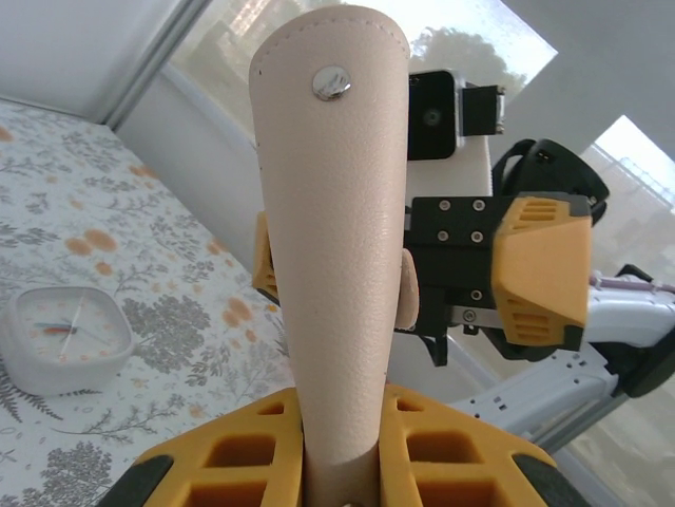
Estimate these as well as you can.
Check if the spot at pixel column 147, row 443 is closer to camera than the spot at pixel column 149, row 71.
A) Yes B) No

A)

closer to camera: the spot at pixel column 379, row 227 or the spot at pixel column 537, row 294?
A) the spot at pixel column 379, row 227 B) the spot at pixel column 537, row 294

A)

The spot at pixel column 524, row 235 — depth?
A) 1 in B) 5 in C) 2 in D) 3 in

B)

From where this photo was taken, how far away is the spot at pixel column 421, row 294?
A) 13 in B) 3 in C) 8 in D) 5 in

C)

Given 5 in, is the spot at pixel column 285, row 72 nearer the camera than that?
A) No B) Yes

B)

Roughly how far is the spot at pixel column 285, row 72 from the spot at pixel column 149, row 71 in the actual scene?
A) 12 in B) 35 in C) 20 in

B)

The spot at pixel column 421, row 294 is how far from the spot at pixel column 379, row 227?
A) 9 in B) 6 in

B)

